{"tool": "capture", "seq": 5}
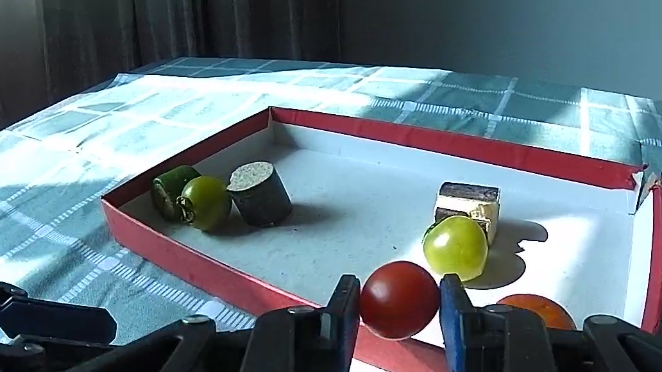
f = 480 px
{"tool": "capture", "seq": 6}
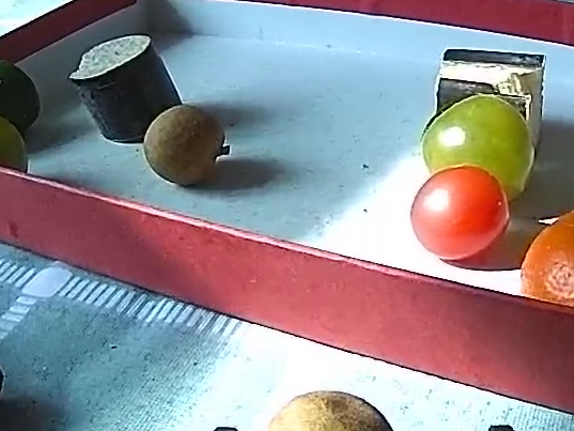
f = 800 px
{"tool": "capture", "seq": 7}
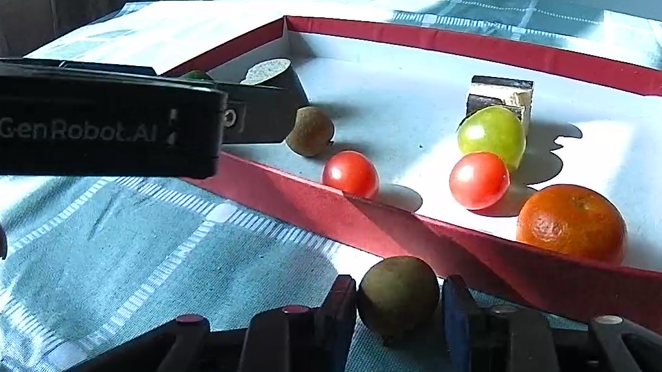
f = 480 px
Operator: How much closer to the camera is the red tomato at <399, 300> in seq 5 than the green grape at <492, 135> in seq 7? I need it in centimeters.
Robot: 9 cm
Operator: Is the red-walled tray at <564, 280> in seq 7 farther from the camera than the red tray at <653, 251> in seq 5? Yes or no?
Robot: no
